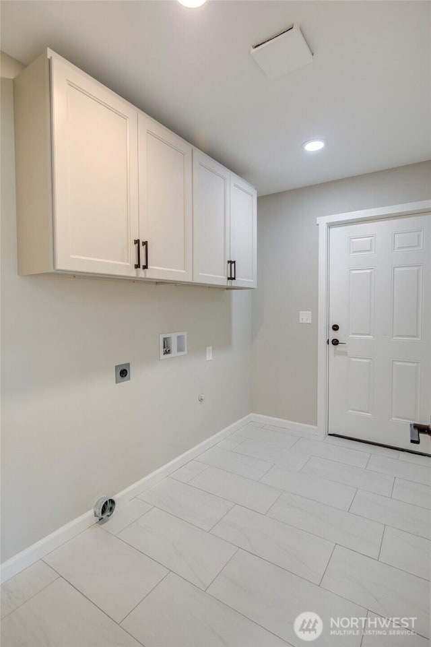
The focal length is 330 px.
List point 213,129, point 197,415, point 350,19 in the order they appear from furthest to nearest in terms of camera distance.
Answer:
point 197,415, point 213,129, point 350,19

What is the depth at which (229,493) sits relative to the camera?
2234 mm

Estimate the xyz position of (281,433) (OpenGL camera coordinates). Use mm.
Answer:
(666, -1110, -3301)

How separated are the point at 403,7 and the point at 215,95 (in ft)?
3.01

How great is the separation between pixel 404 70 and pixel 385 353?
82.3 inches

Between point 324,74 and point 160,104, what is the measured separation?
3.03 feet

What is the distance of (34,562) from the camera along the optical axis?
163cm

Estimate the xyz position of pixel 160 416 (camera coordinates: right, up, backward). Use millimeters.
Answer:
(-408, -688, -2418)

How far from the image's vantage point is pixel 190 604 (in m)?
1.42

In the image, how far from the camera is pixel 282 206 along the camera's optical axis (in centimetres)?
333

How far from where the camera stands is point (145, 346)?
7.43 feet

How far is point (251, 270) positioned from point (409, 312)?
140 centimetres

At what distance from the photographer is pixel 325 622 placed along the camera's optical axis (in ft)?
4.39

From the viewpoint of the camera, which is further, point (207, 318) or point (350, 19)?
point (207, 318)

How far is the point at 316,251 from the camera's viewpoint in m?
3.16

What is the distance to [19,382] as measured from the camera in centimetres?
156

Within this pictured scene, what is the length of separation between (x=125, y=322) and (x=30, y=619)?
1.46m

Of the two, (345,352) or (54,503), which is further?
(345,352)

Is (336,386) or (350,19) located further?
(336,386)

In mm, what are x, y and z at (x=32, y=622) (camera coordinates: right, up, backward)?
(-749, -1224, -1334)

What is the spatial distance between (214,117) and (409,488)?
283 cm

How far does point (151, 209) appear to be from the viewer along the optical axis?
1845 mm

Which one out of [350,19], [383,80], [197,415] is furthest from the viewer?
[197,415]
